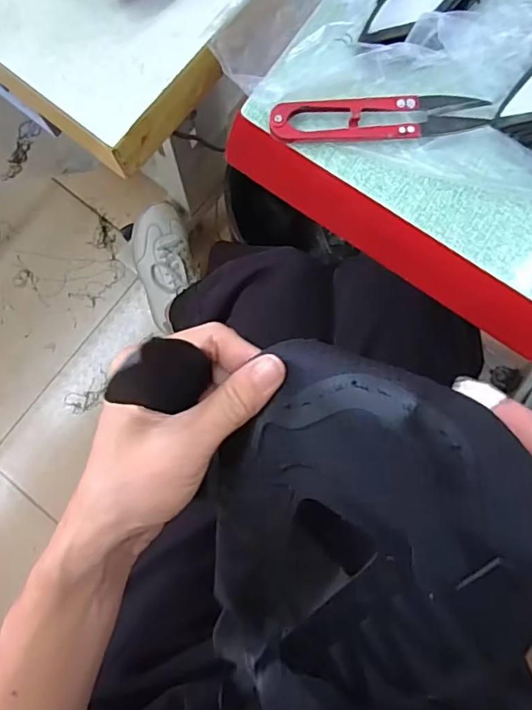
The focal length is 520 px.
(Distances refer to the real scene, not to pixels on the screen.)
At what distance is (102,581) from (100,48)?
0.913 feet

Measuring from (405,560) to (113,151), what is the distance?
245 mm

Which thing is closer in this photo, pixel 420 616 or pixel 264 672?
pixel 420 616

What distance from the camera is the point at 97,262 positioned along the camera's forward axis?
1.021 m

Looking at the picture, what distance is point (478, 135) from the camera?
27.4 centimetres

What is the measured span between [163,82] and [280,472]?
21.3 centimetres

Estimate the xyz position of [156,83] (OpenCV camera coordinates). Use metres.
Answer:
(-0.061, -0.150, 0.261)

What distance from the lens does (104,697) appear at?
1.362 ft

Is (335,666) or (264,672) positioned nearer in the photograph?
(335,666)

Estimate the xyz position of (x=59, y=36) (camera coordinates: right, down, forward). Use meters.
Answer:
(-0.116, -0.178, 0.257)

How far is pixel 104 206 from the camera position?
1.028 m

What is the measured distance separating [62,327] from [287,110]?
2.863ft

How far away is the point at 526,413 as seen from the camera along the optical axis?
9.77 inches

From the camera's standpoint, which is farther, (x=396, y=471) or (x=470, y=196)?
(x=470, y=196)

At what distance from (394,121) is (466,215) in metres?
0.065

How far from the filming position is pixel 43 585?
26.2 centimetres

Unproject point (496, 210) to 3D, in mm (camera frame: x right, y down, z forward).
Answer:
(124, -81, 282)

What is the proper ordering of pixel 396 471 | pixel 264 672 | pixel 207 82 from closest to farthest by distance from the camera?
1. pixel 396 471
2. pixel 207 82
3. pixel 264 672

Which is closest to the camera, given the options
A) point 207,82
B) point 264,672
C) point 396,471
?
point 396,471

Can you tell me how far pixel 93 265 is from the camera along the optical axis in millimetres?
1021

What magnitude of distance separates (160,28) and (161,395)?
0.660ft

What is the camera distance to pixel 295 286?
502mm

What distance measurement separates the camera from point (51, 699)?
0.286 m
